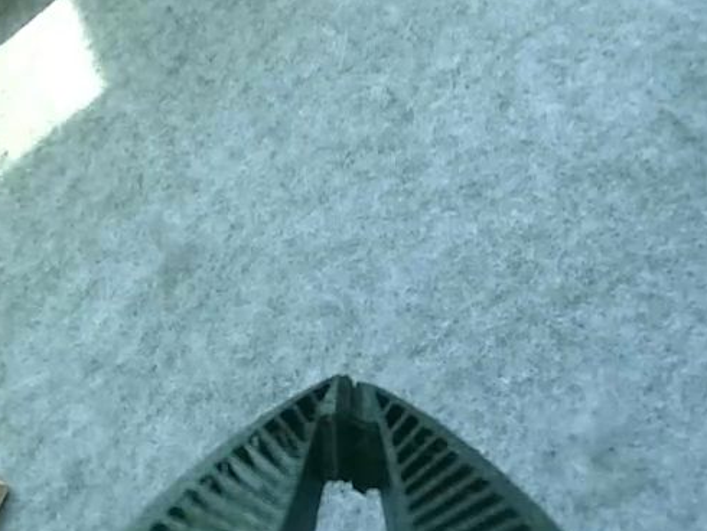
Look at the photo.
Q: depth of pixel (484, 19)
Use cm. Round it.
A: ~22 cm.
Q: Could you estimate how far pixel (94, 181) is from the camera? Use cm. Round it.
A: ~25 cm.
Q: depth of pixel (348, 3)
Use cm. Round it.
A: ~25 cm.
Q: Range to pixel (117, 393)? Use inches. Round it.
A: ~8 in.
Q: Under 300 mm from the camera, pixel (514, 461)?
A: Yes.
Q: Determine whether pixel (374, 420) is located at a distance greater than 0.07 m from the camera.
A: Yes.
